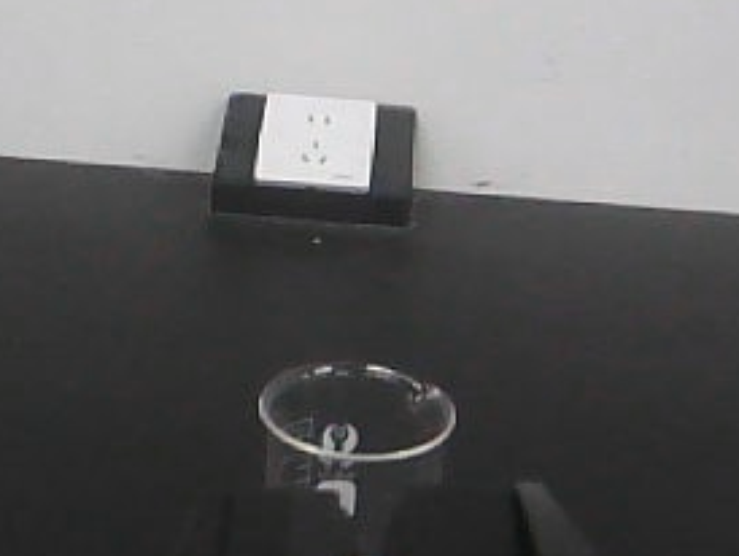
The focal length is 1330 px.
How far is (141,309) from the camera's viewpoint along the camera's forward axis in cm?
79.3

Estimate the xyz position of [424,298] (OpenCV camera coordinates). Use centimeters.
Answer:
(3.5, 1.3, 83.4)

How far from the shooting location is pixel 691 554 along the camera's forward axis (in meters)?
0.59

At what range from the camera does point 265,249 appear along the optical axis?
89.1cm

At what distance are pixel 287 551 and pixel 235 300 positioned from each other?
70.8 cm

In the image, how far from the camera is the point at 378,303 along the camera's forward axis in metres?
0.82

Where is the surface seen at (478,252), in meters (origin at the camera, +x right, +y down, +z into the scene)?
(0.075, -0.017, 0.910)

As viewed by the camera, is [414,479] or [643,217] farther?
[643,217]

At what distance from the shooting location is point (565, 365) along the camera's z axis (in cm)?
75.9

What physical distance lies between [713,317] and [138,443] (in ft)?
1.25

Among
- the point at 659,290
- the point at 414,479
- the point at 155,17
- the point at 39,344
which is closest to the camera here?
the point at 414,479

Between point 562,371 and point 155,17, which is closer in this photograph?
point 562,371

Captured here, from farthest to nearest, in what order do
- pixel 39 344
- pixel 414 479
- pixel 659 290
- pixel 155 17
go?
pixel 155 17, pixel 659 290, pixel 39 344, pixel 414 479

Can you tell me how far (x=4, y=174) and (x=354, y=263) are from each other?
0.29 metres

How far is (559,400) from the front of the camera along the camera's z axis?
717mm

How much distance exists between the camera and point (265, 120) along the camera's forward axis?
0.97 m

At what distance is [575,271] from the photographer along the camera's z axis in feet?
2.92

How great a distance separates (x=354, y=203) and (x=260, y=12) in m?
0.16

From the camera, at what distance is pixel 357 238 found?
922 mm

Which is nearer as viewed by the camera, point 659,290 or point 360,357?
point 360,357

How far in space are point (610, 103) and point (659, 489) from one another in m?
0.42

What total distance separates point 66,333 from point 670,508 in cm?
34.7

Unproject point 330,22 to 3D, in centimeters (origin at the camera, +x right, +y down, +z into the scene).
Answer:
(-2.9, -18.8, 97.4)
